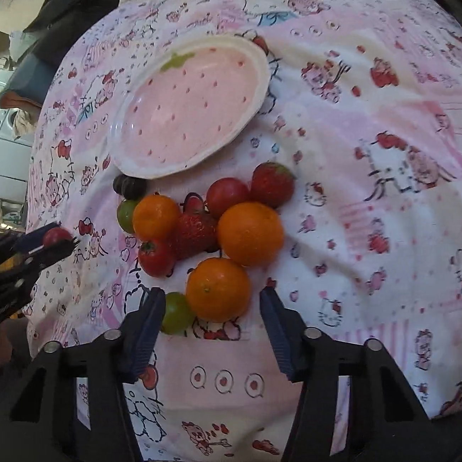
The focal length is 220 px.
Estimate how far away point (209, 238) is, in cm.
15.7
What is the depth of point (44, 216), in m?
0.31
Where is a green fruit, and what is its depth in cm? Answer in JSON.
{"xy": [178, 316], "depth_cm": 14.3}
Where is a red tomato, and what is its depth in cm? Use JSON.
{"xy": [226, 193], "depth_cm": 15.3}
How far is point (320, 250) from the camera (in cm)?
12.7
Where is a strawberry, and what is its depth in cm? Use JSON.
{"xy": [273, 180], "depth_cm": 13.5}
